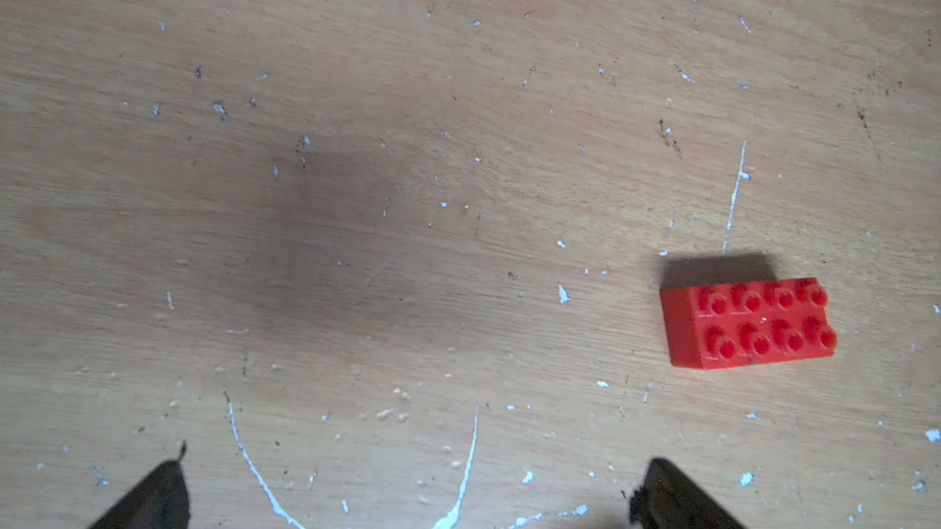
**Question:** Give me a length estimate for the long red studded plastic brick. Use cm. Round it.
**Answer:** around 7 cm

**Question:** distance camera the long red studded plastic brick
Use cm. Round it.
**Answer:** 20 cm, roughly.

